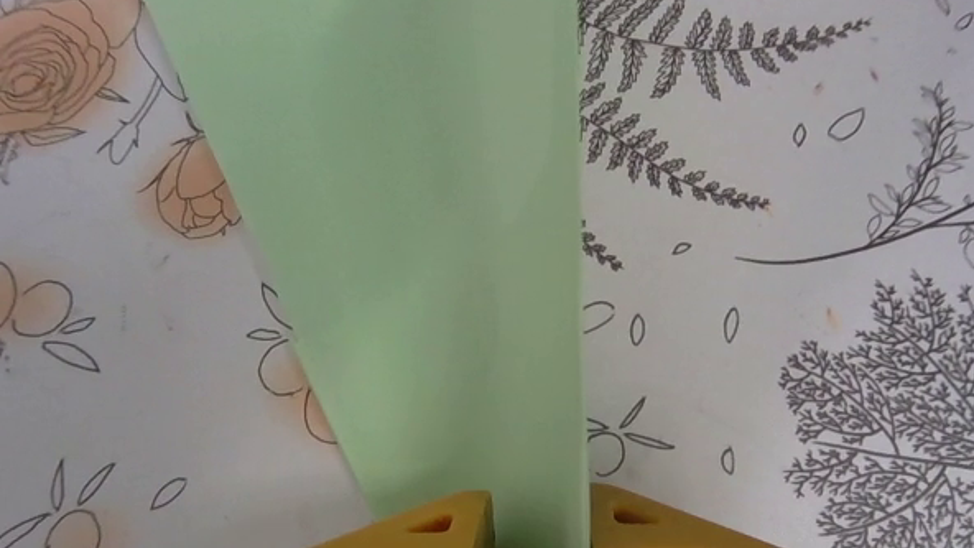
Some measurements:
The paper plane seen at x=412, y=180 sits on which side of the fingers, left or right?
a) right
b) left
b

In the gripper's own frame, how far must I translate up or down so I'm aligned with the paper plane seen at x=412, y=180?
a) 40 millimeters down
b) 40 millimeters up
b

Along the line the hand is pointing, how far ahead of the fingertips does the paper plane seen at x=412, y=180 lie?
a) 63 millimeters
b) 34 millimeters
b

